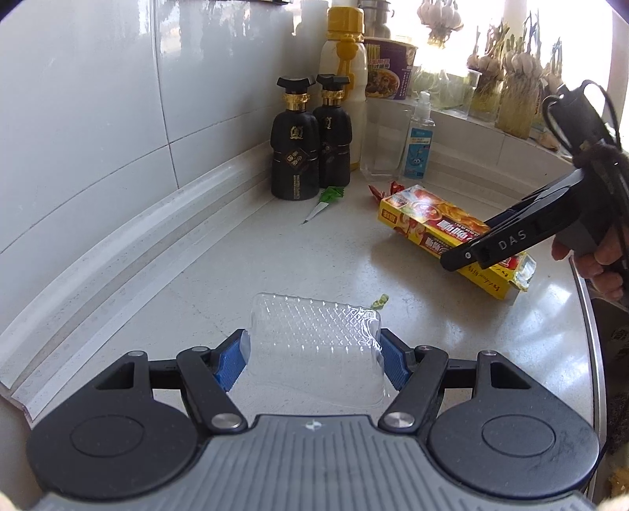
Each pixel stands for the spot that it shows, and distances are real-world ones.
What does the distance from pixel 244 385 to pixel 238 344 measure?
0.263 feet

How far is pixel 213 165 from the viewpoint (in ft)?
0.940

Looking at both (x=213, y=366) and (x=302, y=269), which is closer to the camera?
(x=213, y=366)

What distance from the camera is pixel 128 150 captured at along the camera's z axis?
0.190 metres

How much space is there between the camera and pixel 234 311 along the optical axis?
228 millimetres

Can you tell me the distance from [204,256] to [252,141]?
155 mm

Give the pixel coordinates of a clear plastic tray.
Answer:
[315, 342]

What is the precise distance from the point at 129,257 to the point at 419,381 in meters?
0.238

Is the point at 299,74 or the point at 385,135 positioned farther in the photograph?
the point at 385,135

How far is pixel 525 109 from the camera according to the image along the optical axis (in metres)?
0.301

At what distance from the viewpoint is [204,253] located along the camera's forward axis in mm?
280

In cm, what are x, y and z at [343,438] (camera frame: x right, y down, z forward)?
(0.7, 3.6, 5.3)

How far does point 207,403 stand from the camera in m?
0.064

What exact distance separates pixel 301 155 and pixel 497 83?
0.354 meters

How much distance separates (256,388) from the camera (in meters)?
0.179

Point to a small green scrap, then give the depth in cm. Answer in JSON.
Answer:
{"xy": [380, 302], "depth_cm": 23.8}

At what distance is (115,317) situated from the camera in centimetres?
20.6

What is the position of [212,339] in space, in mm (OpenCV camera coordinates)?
(-75, 56, 207)

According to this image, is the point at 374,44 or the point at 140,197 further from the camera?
the point at 374,44

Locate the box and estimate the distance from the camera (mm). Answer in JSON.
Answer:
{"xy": [429, 224], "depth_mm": 252}
